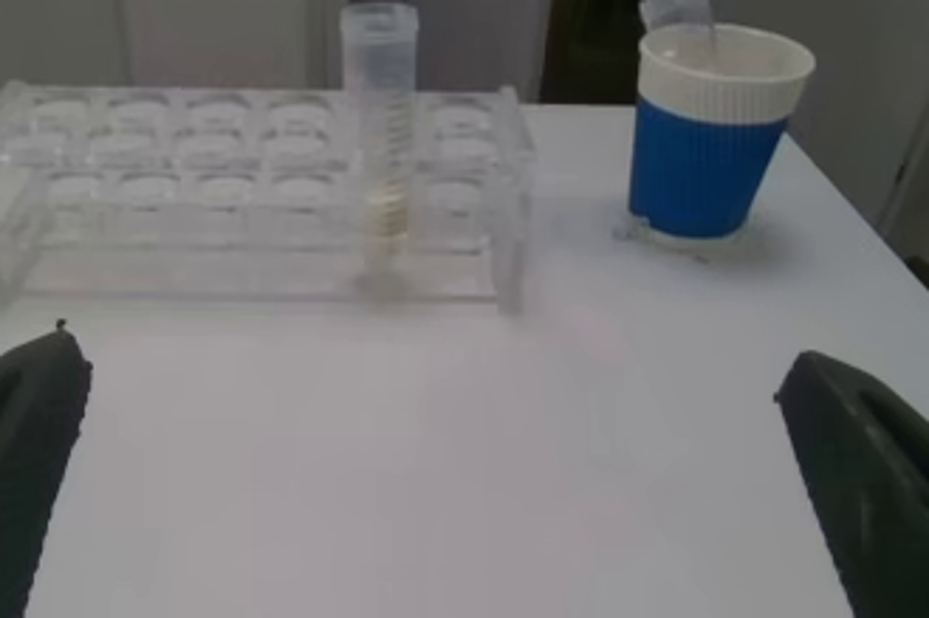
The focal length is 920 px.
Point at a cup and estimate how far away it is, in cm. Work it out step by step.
Position in the image: (718, 83)
Opposite edges: (711, 238), (730, 27)
Size in the image = sqrt((730 - 711)^2 + (238 - 27)^2) = 212 px
Actual size ≈ 10.0 cm
Depth = focal length * actual size / size in the image = 920 * 10.0 / 212 = 43.4 cm
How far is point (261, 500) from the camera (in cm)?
32.3
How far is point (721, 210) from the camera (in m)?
0.443
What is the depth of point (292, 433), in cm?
35.1
